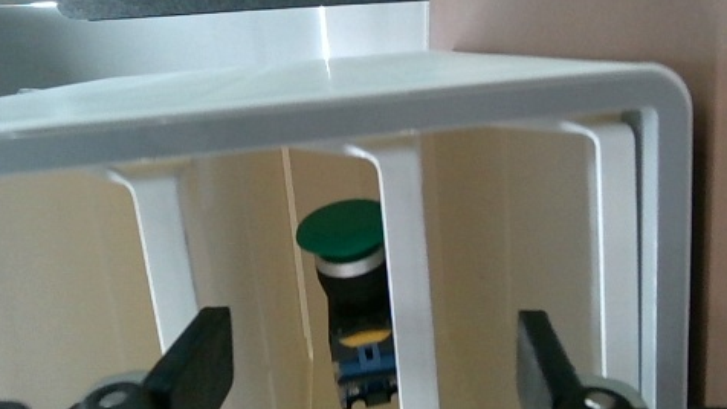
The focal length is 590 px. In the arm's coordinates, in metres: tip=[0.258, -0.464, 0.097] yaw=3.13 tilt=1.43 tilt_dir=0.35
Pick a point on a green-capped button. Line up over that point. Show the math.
Green-capped button: at (345, 231)
Where the gripper would land: (718, 302)
Error right in the image ≈ -0.067 m
Error up in the image ≈ -0.006 m (as if seen from straight overhead; perspective puts the point's pixel above the landing spot)
Image right, in the arm's axes = (cos(yaw), sin(yaw)) = (cos(3.13), sin(3.13)) = (-1.000, 0.012)
Image up, in the arm's axes = (-sin(yaw), cos(yaw)) = (-0.012, -1.000)
Move = error right × image right + error up × image up = -0.067 × (-1.000, 0.012) + (-0.006) × (-0.012, -1.000) = (0.067, 0.005) m
Goal = tip + move = (0.258, -0.464) + (0.067, 0.005) = (0.325, -0.459) m
Distance to move = √(0.067² + 0.005²) = 0.067 m
Lined up to begin with (within 0.02 m)? 0.067 ≥ 0.02, so no
